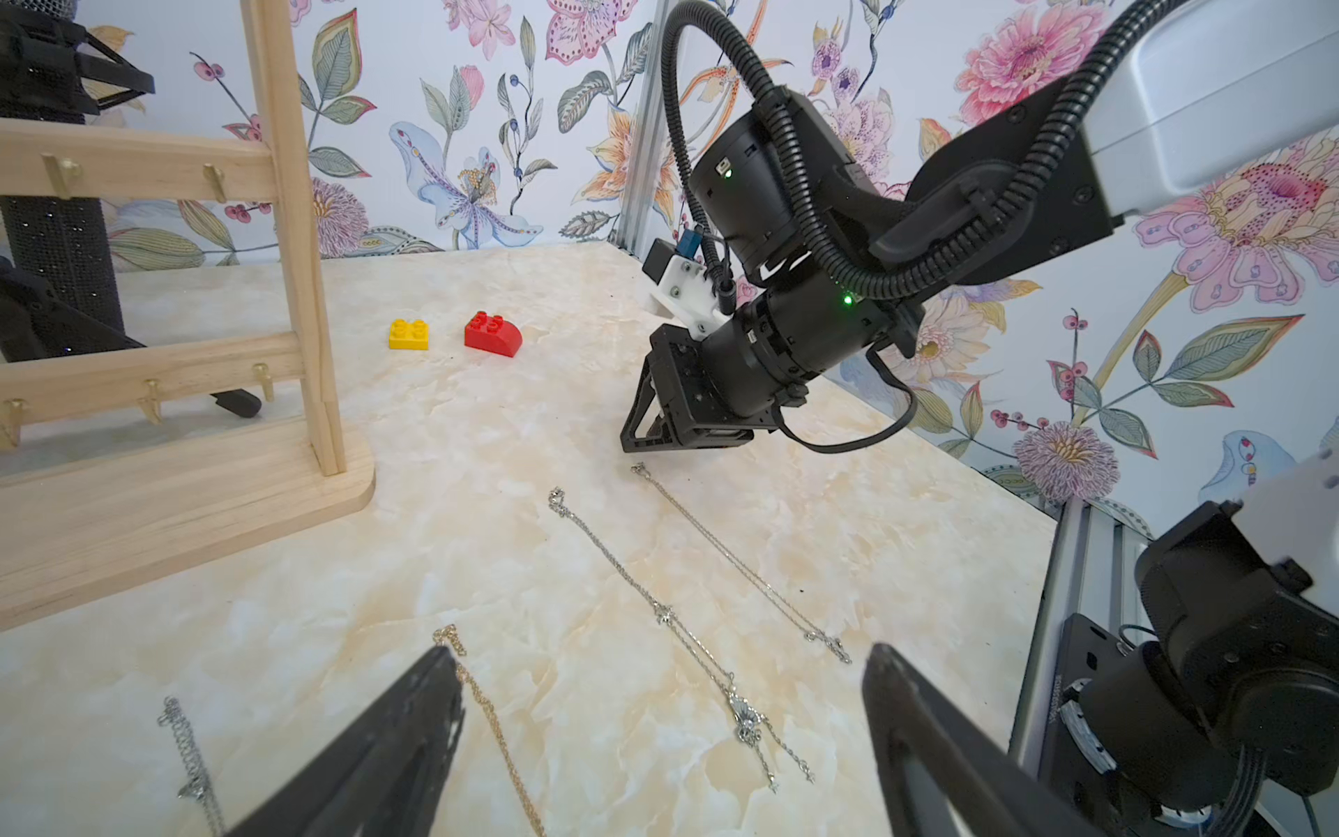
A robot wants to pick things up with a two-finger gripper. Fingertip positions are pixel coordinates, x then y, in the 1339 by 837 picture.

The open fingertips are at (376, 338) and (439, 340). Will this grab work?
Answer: Yes

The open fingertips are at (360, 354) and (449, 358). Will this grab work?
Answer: No

